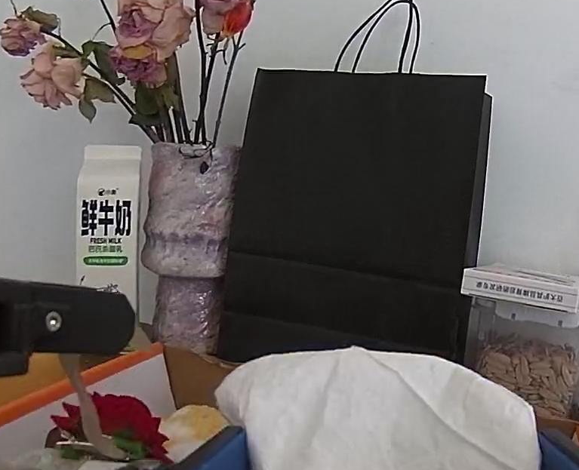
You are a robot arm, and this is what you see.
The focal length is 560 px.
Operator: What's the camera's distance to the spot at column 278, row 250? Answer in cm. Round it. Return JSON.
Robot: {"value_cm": 58}
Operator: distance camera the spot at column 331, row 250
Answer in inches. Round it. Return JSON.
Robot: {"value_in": 22}
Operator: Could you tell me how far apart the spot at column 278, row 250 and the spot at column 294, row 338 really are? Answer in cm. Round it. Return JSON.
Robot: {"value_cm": 9}
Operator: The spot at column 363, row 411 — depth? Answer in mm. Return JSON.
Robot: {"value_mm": 143}
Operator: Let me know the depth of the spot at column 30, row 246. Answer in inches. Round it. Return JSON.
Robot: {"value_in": 35}
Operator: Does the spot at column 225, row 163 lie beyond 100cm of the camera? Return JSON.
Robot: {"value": false}
